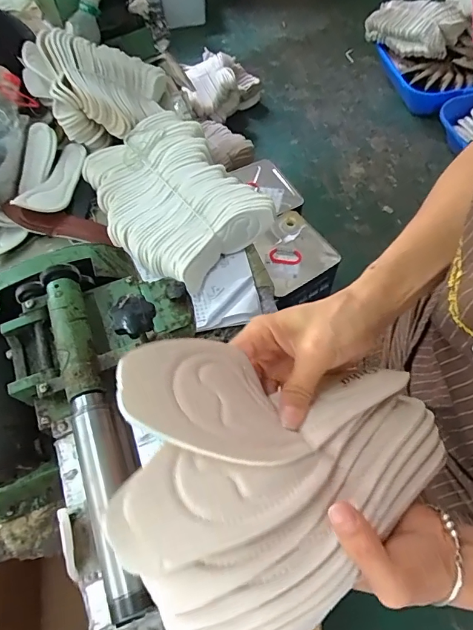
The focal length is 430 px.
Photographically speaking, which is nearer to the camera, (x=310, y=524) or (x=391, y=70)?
(x=310, y=524)

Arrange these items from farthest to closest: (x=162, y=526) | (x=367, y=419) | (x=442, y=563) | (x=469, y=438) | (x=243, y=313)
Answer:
(x=243, y=313), (x=469, y=438), (x=367, y=419), (x=442, y=563), (x=162, y=526)

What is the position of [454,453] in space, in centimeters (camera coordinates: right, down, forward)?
(18.9, 12.0, 37.2)

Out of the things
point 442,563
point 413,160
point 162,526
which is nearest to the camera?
point 162,526

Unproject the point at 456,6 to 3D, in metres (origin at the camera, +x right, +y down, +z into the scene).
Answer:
(0.952, -1.338, 1.845)

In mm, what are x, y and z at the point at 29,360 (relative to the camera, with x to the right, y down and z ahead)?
(-223, 49, 461)

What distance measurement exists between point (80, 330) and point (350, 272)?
1.28m

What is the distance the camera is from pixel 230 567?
226mm

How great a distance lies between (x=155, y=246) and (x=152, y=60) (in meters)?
0.67

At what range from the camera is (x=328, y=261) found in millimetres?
1202

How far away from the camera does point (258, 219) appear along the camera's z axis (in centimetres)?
76.2

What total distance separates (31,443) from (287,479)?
358 millimetres

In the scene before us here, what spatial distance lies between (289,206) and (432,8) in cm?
128.8

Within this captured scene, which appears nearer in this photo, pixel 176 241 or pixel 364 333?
pixel 364 333

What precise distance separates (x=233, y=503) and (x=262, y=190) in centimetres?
125.4

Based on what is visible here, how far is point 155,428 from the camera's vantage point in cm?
22.1

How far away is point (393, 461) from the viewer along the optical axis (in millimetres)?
283

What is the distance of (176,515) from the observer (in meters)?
0.22

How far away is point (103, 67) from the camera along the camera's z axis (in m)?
0.88

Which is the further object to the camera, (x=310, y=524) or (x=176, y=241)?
(x=176, y=241)

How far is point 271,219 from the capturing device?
2.550ft

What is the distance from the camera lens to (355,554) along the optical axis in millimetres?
227
